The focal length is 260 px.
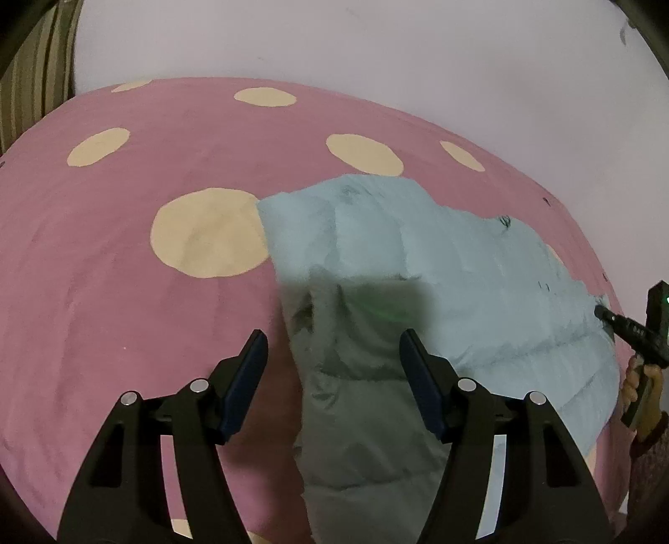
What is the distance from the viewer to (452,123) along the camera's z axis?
0.53 metres

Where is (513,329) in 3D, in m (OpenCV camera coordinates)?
(0.152, 0.047, 0.182)

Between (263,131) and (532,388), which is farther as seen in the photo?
(263,131)

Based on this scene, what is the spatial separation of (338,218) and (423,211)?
94 millimetres

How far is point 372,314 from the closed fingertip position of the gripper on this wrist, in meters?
0.03

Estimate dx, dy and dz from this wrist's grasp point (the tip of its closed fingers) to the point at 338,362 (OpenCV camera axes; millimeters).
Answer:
(1, 9, -5)

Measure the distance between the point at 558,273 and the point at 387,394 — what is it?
36.7cm

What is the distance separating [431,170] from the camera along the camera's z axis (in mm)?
354

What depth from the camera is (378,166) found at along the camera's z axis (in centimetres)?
30.4

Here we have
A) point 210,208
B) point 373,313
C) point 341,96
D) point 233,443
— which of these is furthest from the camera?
point 341,96

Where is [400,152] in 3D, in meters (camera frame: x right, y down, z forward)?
(0.097, -0.188, 0.356)

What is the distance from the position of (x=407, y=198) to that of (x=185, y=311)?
0.692ft

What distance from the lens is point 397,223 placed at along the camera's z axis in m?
0.20

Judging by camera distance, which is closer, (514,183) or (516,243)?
(516,243)

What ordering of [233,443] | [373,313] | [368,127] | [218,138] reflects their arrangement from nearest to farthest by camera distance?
[233,443] → [373,313] → [218,138] → [368,127]

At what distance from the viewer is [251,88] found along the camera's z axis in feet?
1.23

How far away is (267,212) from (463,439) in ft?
0.57

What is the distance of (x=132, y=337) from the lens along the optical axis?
0.363 feet

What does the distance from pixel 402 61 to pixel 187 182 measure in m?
0.52

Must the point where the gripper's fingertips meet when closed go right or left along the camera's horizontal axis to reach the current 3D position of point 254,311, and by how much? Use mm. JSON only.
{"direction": "left", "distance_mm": 49}

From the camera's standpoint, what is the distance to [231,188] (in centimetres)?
20.5

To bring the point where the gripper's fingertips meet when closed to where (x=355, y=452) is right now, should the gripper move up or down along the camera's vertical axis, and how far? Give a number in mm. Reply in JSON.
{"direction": "down", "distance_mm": 48}

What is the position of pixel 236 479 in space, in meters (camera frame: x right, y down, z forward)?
(-0.049, 0.099, 0.088)

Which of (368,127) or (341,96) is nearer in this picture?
(368,127)

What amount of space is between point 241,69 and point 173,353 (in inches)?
23.09

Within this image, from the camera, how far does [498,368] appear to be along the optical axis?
163 millimetres

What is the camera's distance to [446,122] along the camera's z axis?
0.53 m
